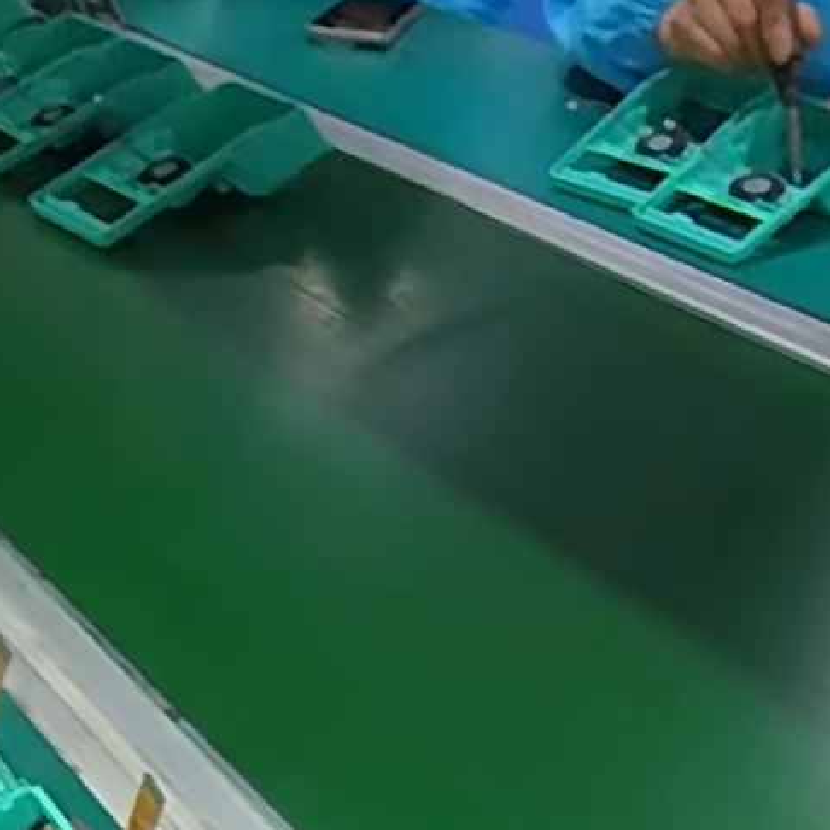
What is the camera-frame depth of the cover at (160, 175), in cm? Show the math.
Edge pixels: (31, 207), (308, 115)
Actual size across the view ≈ 18.5 cm
Apparent size = sqrt((308 - 31)^2 + (207 - 115)^2) = 292 px
Focal length ≈ 1260 px
Distance from the camera = focal length * actual size / apparent size = 1260 * 18.5 / 292 = 79.8 cm
